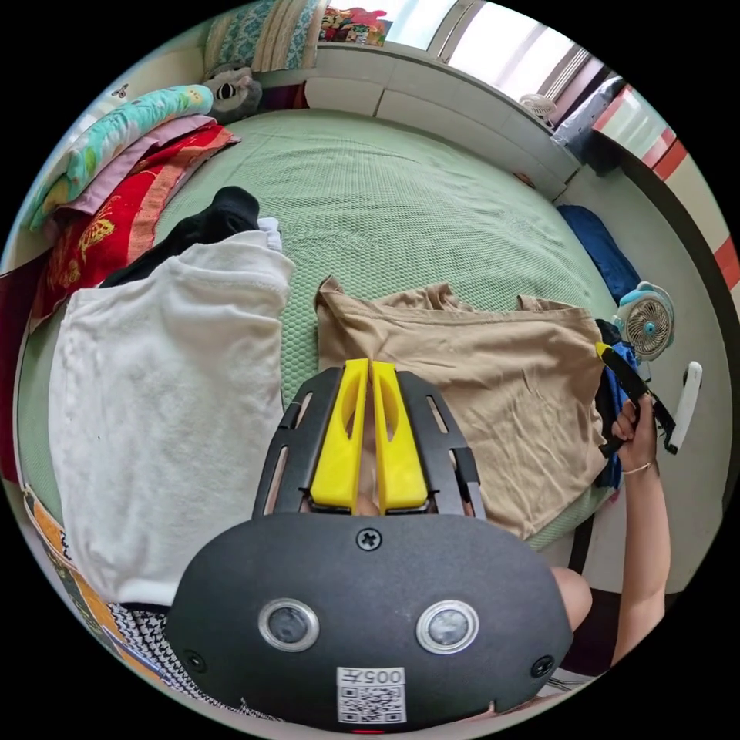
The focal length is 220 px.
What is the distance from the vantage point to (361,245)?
32.9 centimetres

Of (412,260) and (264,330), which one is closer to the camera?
(264,330)

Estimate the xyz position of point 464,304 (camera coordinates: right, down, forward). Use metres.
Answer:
(0.155, -0.124, 0.346)

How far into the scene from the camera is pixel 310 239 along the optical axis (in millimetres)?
305

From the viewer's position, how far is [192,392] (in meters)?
0.138

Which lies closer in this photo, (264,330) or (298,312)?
(264,330)

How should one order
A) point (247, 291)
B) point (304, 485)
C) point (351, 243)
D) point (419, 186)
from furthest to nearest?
point (419, 186)
point (351, 243)
point (247, 291)
point (304, 485)

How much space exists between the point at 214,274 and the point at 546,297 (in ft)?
2.243

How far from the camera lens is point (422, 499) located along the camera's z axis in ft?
0.206

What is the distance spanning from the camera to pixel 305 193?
348 mm

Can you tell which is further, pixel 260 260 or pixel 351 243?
pixel 351 243

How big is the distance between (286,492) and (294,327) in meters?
0.234

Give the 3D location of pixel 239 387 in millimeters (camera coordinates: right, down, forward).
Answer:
(-97, 9, 137)

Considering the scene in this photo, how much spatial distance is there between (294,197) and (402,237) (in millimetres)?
243

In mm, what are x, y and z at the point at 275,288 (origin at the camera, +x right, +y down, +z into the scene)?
(-69, -60, 134)

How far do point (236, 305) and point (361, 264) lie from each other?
0.238 meters

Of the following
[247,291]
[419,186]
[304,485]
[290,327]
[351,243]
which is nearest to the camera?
[304,485]

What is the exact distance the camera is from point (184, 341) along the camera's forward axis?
0.445ft

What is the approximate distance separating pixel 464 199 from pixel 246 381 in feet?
2.448

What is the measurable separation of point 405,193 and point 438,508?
0.609m

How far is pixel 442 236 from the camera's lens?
1.282 feet

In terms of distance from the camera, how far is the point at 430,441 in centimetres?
8.0

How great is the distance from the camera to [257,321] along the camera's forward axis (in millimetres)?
132
